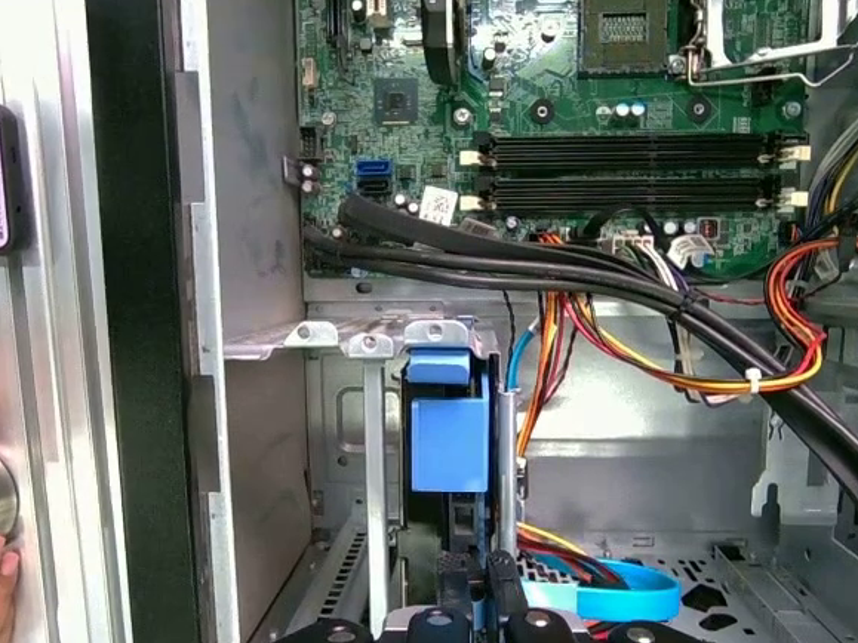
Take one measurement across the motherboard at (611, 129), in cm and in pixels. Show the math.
Physical span ≈ 23.9 cm
Opposite edges: (301, 129), (802, 129)
Span in pixels = 802 - 301 = 501 px
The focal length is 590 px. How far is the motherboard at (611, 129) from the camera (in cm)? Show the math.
Distance from the camera = focal length · physical span / span in pixels = 590 · 23.9 / 501 = 28.1 cm
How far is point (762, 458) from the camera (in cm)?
25.7
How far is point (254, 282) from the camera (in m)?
0.24
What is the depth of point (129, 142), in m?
0.14
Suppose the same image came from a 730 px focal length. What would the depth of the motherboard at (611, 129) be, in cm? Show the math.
Distance from the camera = focal length · physical span / span in pixels = 730 · 23.9 / 501 = 34.8 cm
